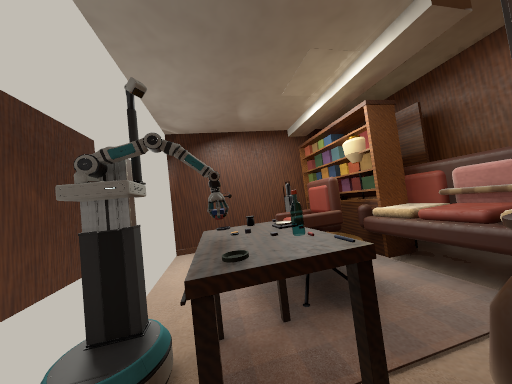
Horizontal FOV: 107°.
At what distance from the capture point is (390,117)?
275.9 centimetres

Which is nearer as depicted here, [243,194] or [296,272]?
[296,272]

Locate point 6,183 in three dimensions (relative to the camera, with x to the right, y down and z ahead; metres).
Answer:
(-2.988, -0.102, 2.289)

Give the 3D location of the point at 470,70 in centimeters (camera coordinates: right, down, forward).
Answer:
(289.6, -164.1, 258.1)

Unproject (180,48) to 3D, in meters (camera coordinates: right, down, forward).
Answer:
(-0.809, -1.538, 2.049)

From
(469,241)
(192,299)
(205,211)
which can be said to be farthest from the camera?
(205,211)

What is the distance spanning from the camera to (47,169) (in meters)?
2.889

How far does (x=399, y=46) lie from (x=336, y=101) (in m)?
1.170

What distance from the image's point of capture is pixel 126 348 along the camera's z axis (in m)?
1.059

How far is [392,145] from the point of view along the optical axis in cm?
273.2

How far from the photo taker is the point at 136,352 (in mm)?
1019

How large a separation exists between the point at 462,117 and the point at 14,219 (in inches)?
238.40

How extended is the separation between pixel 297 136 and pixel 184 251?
153.23 inches

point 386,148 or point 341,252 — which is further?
point 386,148

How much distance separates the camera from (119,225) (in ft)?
3.849

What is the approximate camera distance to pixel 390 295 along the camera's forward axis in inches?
66.31

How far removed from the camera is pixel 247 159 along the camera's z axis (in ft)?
15.269

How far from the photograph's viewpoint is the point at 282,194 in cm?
478.7

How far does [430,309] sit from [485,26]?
325.3cm

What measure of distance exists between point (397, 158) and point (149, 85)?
359.9 cm

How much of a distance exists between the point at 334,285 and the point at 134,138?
2.196 m

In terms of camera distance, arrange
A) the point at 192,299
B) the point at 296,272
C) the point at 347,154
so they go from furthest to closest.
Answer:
the point at 347,154 → the point at 296,272 → the point at 192,299
